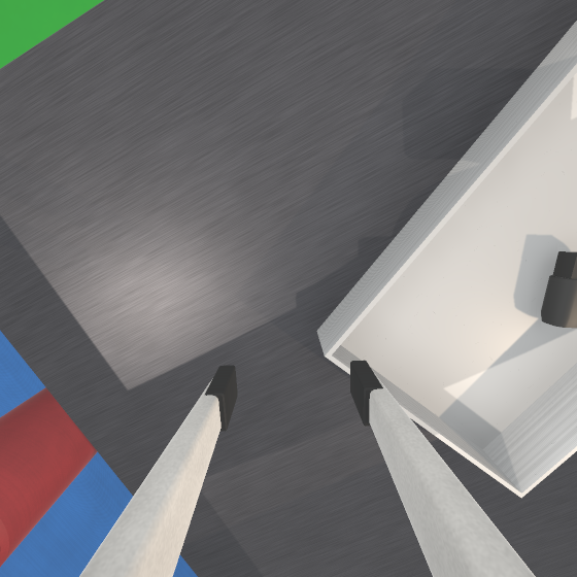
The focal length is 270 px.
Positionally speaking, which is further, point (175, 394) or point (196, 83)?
point (175, 394)

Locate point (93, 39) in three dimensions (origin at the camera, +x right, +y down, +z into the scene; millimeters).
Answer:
(-101, -129, 138)

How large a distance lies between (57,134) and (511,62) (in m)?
0.25

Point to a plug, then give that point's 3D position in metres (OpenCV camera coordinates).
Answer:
[562, 293], at (0.158, 0.003, 0.154)

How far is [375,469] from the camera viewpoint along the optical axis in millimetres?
198

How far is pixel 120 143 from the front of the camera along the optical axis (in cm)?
14.8

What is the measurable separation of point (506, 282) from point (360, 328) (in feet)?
0.31

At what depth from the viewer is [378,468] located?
0.20 metres

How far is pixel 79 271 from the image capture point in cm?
16.4

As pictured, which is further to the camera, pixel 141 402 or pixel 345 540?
pixel 345 540

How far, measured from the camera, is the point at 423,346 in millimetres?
174

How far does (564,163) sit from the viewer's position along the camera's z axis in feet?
0.49

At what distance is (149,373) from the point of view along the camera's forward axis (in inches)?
7.05

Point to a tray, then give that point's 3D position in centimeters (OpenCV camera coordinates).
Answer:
(483, 292), at (12.2, 0.2, 16.6)

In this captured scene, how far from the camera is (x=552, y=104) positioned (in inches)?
5.65

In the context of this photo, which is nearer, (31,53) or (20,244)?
(31,53)

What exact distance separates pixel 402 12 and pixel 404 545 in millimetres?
358

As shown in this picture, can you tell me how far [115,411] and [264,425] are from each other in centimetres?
10.3

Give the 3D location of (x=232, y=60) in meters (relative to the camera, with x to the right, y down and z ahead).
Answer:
(-0.030, -0.120, 0.140)
